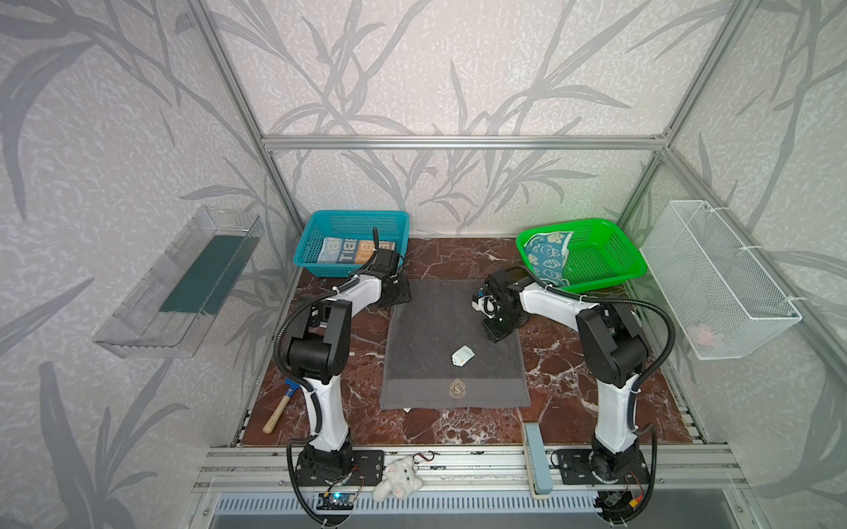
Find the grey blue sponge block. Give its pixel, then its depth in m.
(541, 472), 0.698 m
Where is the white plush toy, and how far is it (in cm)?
(400, 477), 70.7 cm
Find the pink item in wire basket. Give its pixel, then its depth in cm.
(702, 334), 73.8 cm
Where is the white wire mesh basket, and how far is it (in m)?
(727, 307), 0.637 m
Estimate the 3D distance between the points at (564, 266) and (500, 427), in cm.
58.6
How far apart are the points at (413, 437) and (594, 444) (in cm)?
41.2
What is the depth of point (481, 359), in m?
0.917
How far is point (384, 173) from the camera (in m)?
1.072
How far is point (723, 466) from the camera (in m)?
0.770
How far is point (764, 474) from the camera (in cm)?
70.1
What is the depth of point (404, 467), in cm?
72.6
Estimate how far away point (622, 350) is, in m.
0.537
